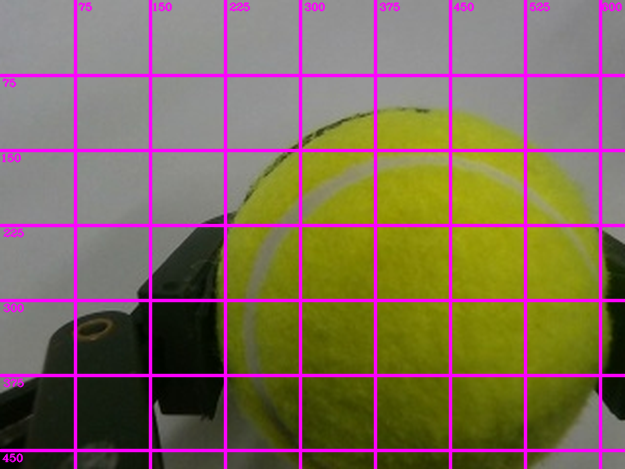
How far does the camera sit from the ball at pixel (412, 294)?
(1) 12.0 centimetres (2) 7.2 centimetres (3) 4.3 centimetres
3
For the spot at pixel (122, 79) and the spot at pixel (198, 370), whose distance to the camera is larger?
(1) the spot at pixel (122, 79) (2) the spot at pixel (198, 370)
1
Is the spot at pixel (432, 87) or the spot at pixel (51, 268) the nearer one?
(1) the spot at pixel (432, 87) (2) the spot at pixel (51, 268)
2
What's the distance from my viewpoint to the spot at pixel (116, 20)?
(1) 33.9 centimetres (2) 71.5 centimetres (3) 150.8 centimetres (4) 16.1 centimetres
4
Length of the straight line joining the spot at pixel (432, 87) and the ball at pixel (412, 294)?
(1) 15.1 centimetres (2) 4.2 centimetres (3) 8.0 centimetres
1
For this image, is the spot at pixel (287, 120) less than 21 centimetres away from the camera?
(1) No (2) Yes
2
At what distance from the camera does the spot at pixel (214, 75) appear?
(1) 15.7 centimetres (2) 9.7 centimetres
1
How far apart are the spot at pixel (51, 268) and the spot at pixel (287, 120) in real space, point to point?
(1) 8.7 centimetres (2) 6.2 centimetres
1
